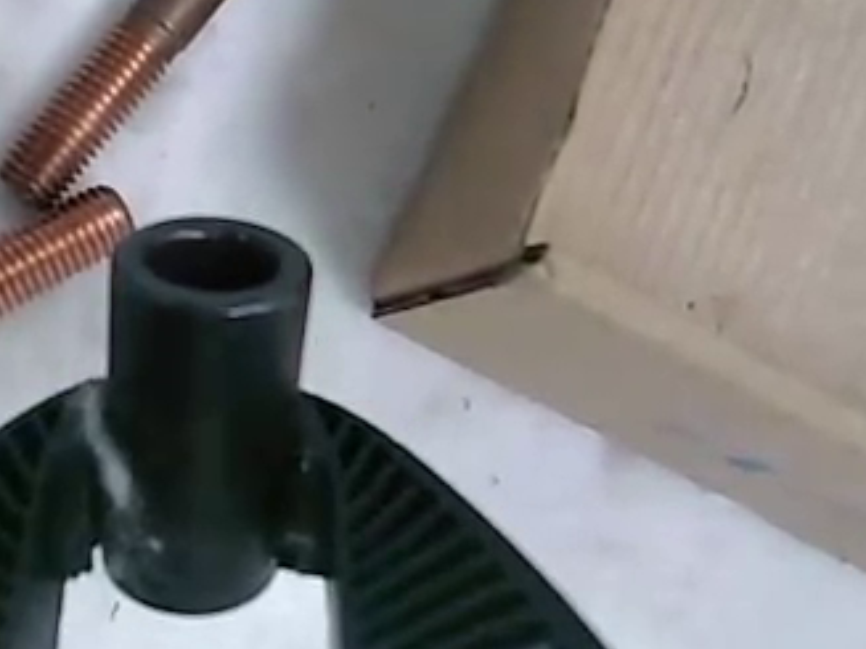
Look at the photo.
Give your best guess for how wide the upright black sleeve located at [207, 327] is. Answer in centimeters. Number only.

2

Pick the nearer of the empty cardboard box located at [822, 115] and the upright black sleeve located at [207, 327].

upright black sleeve

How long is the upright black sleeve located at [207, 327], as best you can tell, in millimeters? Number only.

44

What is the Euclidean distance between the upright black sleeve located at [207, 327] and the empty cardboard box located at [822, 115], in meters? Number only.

0.15

